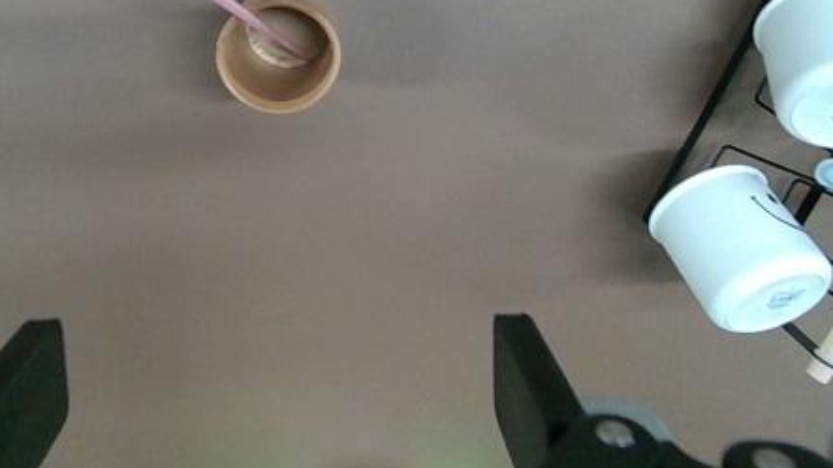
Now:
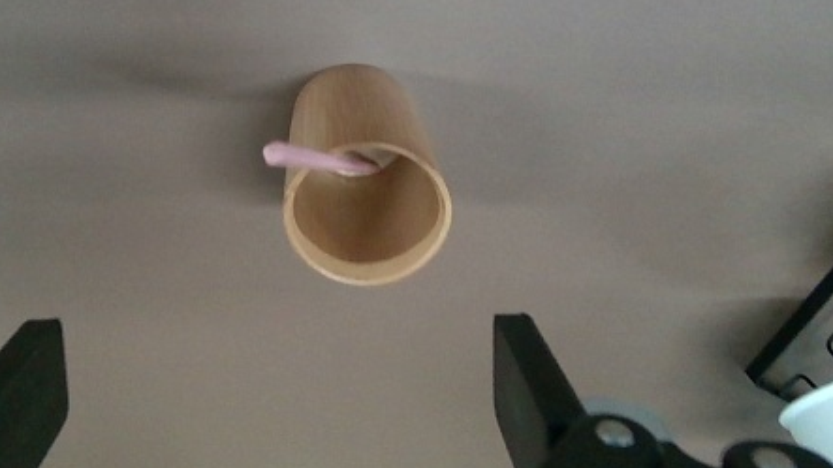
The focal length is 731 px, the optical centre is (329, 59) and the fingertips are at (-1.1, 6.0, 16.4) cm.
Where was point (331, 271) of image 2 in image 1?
[258, 104]
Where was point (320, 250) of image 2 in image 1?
[250, 93]
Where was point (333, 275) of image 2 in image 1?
[260, 106]
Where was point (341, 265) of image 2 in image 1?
[266, 102]
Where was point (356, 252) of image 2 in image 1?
[279, 95]
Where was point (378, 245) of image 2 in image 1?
[296, 89]
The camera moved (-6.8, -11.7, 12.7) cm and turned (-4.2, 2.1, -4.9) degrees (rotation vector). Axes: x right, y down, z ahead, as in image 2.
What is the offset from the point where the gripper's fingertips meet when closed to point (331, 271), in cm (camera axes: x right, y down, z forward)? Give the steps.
Match in image 1: (258, 104)
Lens distortion: small
With the camera's turn undone = (258, 104) rotated by (4.2, -2.1, 4.9) degrees = (230, 43)
Parallax in y = 43 - 271 = -228 px
Pixels from centre = 43 - 59 = -16 px
Depth = (focal length × move down - pixels from centre × move ahead) / parallax = (731 × (-11.7) - (-16) × 12.7) / (-228) = (-8552.7 - (-203.2)) / (-228) = -8349.5 / (-228) = 36.6 cm
Right of the camera = (x - centre x) × depth / focal length = (331 - 329) × 36.6 / 731 = 0.1 cm
Down from the camera = (y - centre y) × depth / focal length = (271 - 59) × 36.6 / 731 = 10.6 cm
Offset = (right, down, depth) - fingertips = (0.1, 10.6, 36.6) - (-1.1, 6.0, 16.4) = (1.2, 4.6, 20.2) cm
Is that point where the fingertips would close? no
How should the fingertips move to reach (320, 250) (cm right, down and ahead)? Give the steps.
Match in image 1: (250, 93)
Lens distortion: small
With the camera's turn undone = (250, 93) rotated by (4.2, -2.1, 4.9) degrees = (222, 31)
Parallax in y = 31 - 250 = -219 px
Pixels from centre = 31 - 59 = -28 px
Depth = (focal length × move down - pixels from centre × move ahead) / parallax = (731 × (-11.7) - (-28) × 12.7) / (-219) = (-8552.7 - (-355.6)) / (-219) = -8197.1 / (-219) = 37.4 cm
Right of the camera = (x - centre x) × depth / focal length = (320 - 329) × 37.4 / 731 = -0.5 cm
Down from the camera = (y - centre y) × depth / focal length = (250 - 59) × 37.4 / 731 = 9.8 cm
Offset = (right, down, depth) - fingertips = (-0.5, 9.8, 37.4) - (-1.1, 6.0, 16.4) = (0.6, 3.8, 21.0) cm
Is that point where the fingertips would close? no
